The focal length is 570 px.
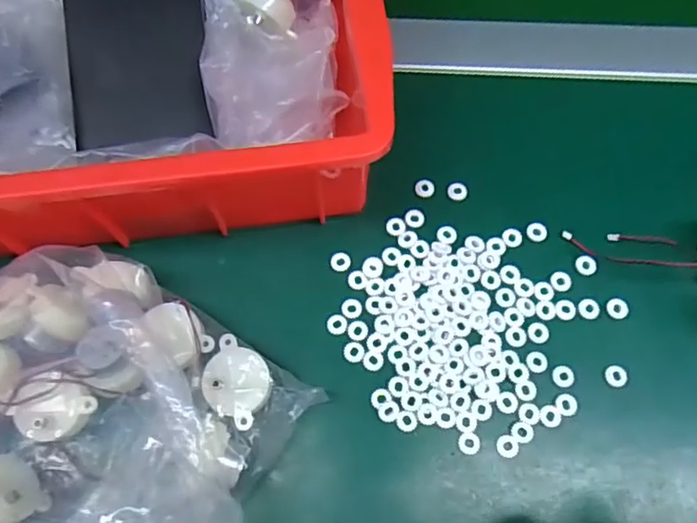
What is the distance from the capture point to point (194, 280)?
0.315 metres

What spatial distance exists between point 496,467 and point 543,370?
0.054 meters

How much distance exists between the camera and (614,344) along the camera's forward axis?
0.979 ft

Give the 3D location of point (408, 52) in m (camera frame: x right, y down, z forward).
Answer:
(0.037, -0.130, 0.356)

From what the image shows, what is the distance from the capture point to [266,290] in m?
0.315

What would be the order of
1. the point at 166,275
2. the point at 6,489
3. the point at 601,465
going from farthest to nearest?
the point at 166,275
the point at 601,465
the point at 6,489

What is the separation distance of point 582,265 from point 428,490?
0.144m

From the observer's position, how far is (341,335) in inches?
11.83

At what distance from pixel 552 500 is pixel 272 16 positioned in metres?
0.285

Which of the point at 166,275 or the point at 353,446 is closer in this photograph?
the point at 353,446

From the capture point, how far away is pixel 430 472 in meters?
0.279

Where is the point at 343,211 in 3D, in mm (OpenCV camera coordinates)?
(-3, -28, 320)

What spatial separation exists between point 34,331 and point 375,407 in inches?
6.82

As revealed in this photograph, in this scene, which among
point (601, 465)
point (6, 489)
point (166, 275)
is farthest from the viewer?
point (166, 275)

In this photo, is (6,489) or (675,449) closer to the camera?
(6,489)

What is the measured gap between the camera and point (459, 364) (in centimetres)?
29.2

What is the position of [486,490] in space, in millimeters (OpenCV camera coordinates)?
(67, 111, 277)

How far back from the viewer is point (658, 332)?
0.982ft

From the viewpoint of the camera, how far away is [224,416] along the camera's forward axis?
0.260 metres

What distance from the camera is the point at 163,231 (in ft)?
1.026

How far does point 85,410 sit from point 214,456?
6.6 centimetres

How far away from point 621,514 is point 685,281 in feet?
0.414

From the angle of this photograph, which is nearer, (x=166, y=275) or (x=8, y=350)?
(x=8, y=350)
